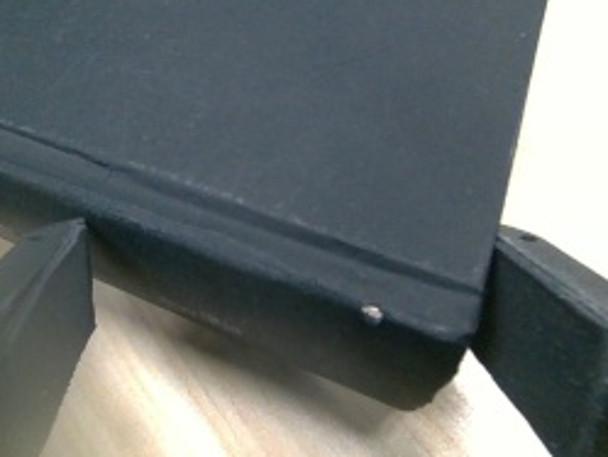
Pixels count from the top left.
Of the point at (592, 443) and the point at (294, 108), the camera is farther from the point at (294, 108).
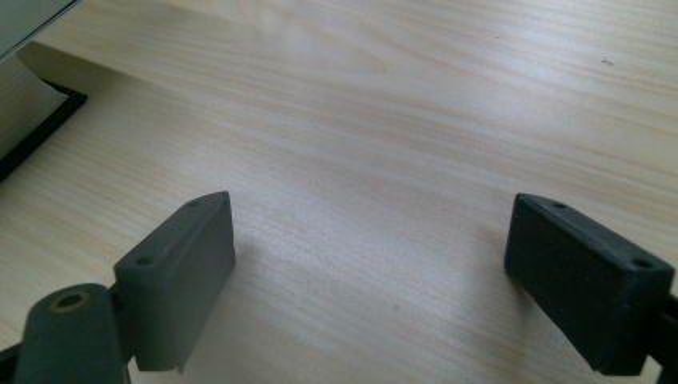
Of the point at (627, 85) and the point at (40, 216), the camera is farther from the point at (627, 85).
